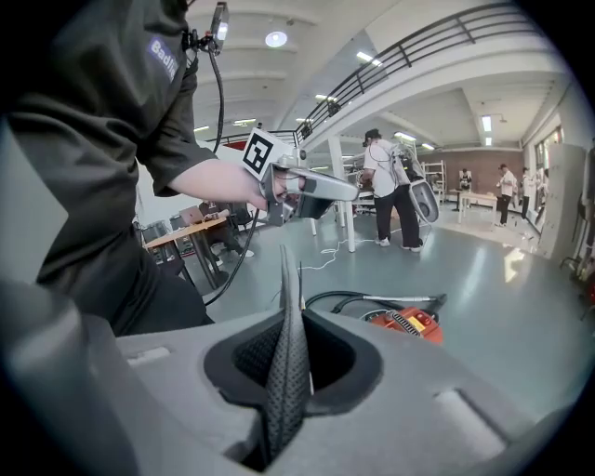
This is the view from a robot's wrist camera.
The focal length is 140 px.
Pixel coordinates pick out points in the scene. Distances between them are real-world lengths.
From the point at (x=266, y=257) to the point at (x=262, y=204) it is 1.8 meters.
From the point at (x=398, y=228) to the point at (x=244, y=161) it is 2.7 meters.
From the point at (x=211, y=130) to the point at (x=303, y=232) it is 8.2 meters.
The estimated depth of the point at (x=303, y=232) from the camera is 2.9 meters.
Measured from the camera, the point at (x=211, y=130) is 5.8 meters away.
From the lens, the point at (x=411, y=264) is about 1.2 meters away.
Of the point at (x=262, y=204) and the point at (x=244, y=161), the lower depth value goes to the point at (x=244, y=161).
